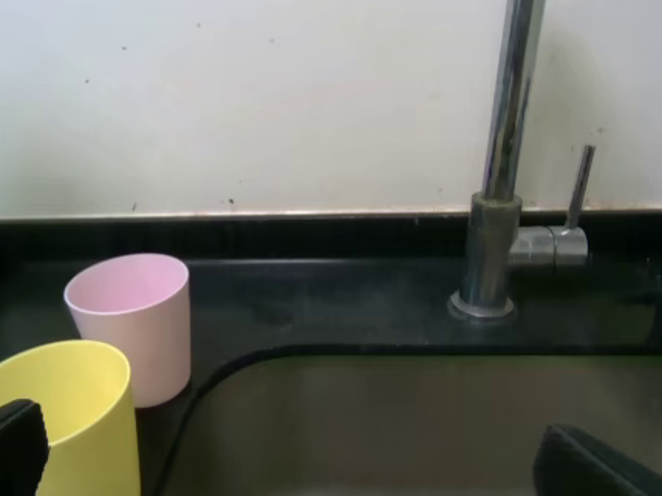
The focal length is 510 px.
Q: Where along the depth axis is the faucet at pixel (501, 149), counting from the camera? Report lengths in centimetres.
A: About 38.9 cm
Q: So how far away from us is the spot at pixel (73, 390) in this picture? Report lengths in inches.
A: About 10.3 in
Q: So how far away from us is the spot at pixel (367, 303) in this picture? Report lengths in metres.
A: About 0.455 m
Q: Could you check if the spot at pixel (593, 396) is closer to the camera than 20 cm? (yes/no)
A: No
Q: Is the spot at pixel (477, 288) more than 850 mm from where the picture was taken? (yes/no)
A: No
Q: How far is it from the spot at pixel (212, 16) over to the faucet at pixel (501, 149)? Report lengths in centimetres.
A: About 26.7 cm
